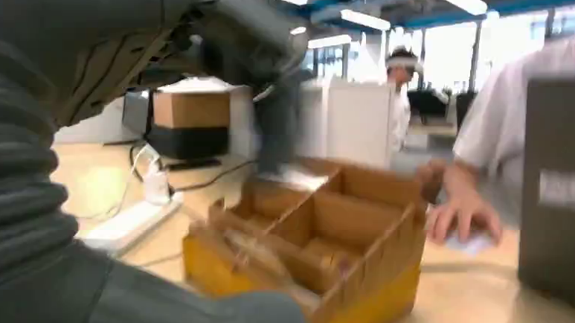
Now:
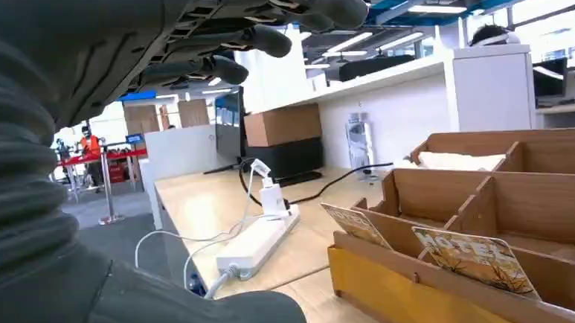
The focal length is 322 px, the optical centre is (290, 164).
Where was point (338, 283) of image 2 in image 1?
[188, 266]
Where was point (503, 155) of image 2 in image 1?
[325, 179]
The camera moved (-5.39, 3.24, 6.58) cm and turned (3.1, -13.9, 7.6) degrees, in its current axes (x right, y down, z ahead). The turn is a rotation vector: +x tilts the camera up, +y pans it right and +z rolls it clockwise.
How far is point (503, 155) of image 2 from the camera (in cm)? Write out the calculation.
Match in image 1: (325, 179)
Lens distortion: small
Corrected for the turn = (325, 179) rotated by (-3.1, 13.9, -7.6) degrees = (411, 187)
Parallax in x = 411 - 503 = -92 px
Pixels from centre = 411 - 290 = 121 px
Depth = (focal length * move right - pixels from centre * move ahead) / parallax = (322 * (-5.39) - 121 * 6.58) / (-92) = (-1735.58 - 796.18) / (-92) = -2531.76 / (-92) = 27.5 cm
